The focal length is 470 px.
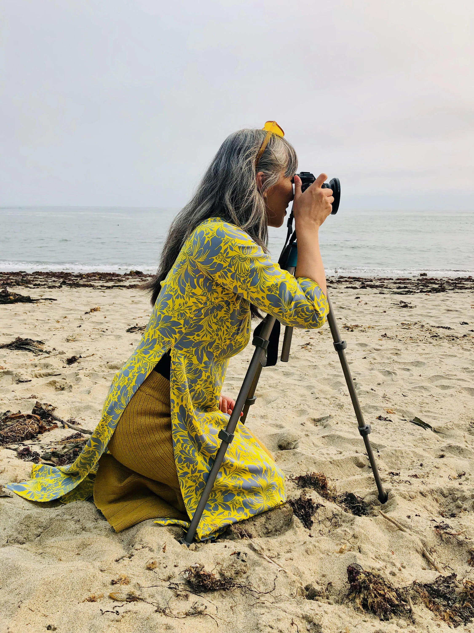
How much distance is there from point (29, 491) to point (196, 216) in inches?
63.3

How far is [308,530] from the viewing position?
7.12 ft

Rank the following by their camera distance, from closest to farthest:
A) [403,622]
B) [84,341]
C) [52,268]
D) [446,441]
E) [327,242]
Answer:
1. [403,622]
2. [446,441]
3. [84,341]
4. [52,268]
5. [327,242]

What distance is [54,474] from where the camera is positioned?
2480 mm

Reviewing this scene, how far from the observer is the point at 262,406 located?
3.83m

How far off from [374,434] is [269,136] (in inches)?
85.9

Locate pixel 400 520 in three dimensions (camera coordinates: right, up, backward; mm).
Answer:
(789, -980, -2262)

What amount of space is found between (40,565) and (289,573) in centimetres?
95

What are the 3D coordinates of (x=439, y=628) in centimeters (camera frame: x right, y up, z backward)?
(69, -106, -160)

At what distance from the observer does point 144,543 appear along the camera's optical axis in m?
1.94

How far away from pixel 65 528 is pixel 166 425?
25.8 inches

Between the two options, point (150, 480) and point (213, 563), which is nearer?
point (213, 563)

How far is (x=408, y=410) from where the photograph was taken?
12.0 feet

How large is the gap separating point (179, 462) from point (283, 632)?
77 cm

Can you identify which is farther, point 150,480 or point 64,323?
point 64,323

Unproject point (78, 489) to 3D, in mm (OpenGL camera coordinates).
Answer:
(-795, -868, -2357)

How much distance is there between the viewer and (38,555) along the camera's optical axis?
6.16 feet

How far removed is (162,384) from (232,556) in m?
0.76

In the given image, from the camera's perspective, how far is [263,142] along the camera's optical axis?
208 cm

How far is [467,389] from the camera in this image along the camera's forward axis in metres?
4.03

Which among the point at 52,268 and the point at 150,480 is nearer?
the point at 150,480

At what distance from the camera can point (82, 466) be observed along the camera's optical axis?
2.29 m

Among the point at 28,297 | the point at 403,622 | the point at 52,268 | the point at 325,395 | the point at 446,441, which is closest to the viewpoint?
the point at 403,622
